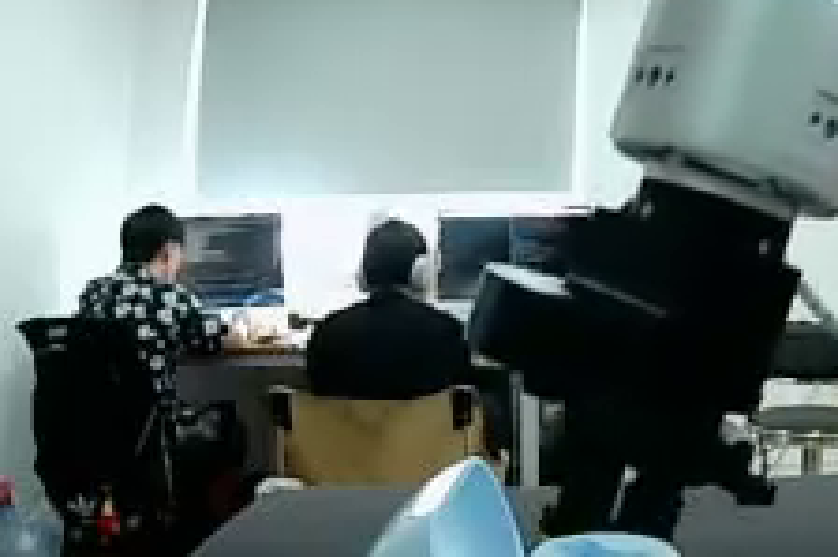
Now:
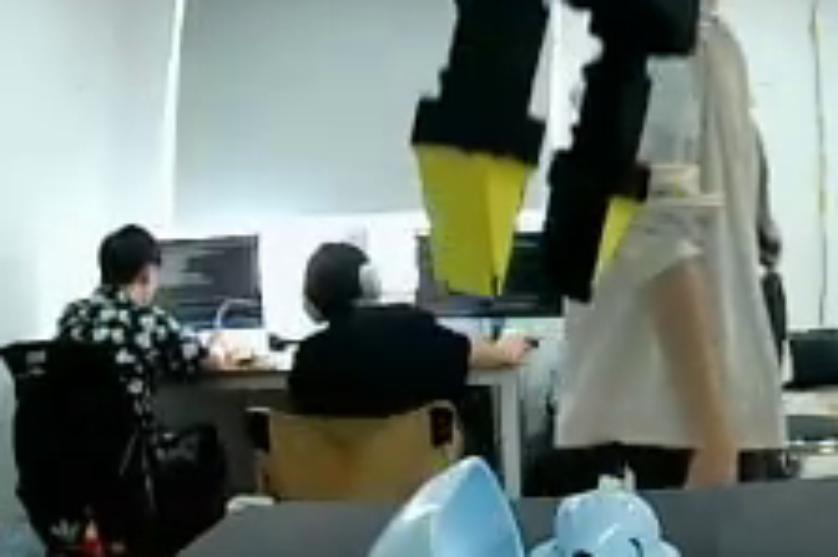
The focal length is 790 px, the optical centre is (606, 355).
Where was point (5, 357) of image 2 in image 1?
[25, 332]
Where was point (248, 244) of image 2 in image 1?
[270, 223]
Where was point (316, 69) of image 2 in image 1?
[341, 49]
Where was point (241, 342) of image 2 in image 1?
[262, 319]
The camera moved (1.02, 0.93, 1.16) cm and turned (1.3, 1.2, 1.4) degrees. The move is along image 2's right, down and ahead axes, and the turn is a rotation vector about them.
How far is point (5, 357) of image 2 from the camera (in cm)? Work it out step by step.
Match in image 1: (25, 332)
Lens distortion: too large to triangulate
Depth by eye ≈ 165.3 cm
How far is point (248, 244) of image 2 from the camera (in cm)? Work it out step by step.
Match in image 1: (270, 223)
Lens distortion: too large to triangulate
Depth by eye ≈ 259.7 cm
